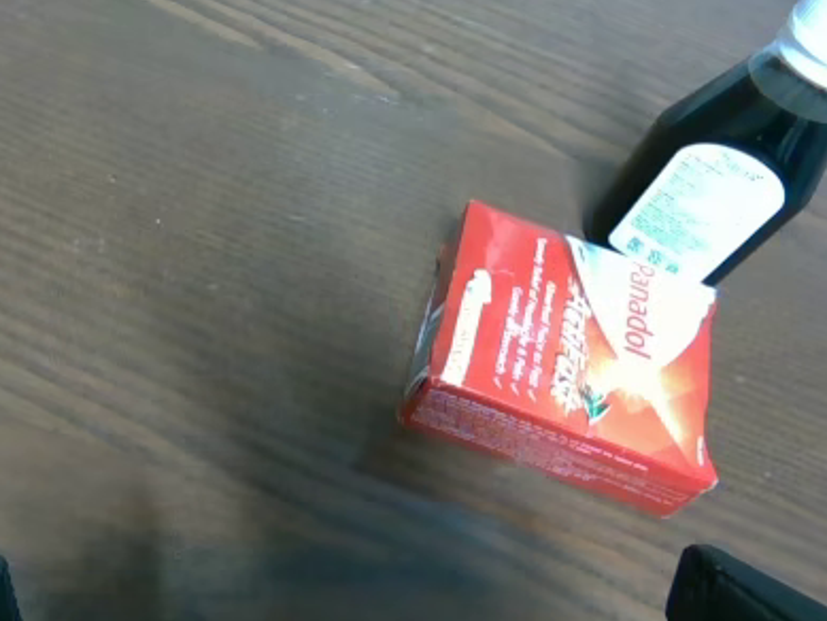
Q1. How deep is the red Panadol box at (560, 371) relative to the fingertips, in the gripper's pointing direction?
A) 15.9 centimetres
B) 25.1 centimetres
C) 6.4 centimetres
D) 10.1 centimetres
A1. D)

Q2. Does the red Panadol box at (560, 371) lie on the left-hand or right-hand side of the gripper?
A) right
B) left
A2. A)

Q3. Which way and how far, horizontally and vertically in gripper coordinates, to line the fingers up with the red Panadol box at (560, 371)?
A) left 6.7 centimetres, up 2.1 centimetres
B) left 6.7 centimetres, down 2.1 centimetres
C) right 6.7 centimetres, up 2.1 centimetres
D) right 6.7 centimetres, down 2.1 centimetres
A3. D)

